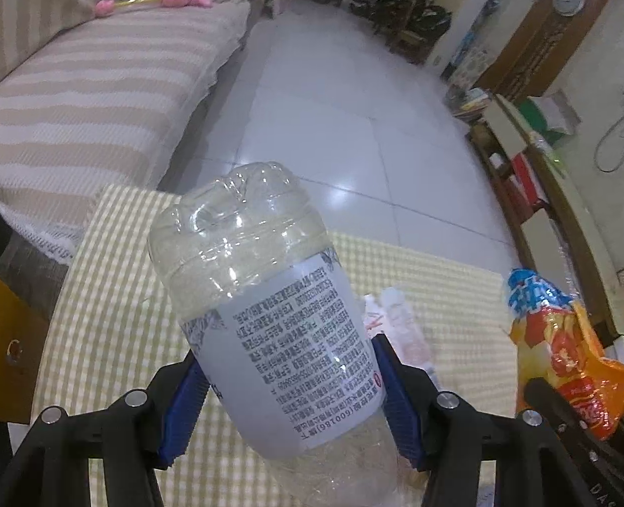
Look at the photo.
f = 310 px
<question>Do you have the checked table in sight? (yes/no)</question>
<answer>yes</answer>
